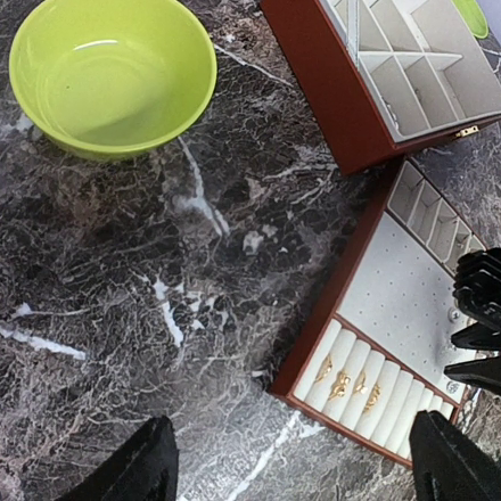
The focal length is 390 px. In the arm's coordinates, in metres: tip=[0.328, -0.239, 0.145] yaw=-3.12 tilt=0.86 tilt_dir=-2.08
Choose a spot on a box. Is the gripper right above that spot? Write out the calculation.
Box: pixel (399, 80)
Going straight down, the gripper lands at: (174, 385)
Error right in the picture ~ 0.166 m
Error up in the picture ~ 0.240 m
Picture right, in the arm's axes = (cos(yaw), sin(yaw)) = (cos(-3.12), sin(-3.12)) = (-1.000, -0.022)
Picture up, in the arm's axes = (-sin(yaw), cos(yaw)) = (0.022, -1.000)
Move = error right * picture right + error up * picture up = 0.166 * (-1.000, -0.022) + 0.240 * (0.022, -1.000) = (-0.161, -0.244) m
New position = tip + move = (0.328, -0.239) + (-0.161, -0.244) = (0.167, -0.483) m
Distance to move = sqrt((-0.161)**2 + (-0.244)**2) = 0.292 m
Lined up (within 0.02 m)? 0.292 >= 0.02, so no
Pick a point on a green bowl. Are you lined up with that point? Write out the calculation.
Green bowl: pixel (115, 65)
Going straight down, the gripper lands at: (174, 385)
Error right in the picture ~ -0.058 m
Error up in the picture ~ 0.185 m
Picture right, in the arm's axes = (cos(yaw), sin(yaw)) = (cos(-3.12), sin(-3.12)) = (-1.000, -0.022)
Picture up, in the arm's axes = (-sin(yaw), cos(yaw)) = (0.022, -1.000)
Move = error right * picture right + error up * picture up = -0.058 * (-1.000, -0.022) + 0.185 * (0.022, -1.000) = (0.062, -0.184) m
New position = tip + move = (0.328, -0.239) + (0.062, -0.184) = (0.390, -0.423) m
Distance to move = sqrt(0.062**2 + (-0.184)**2) = 0.194 m
Lined up (within 0.02 m)? 0.194 >= 0.02, so no
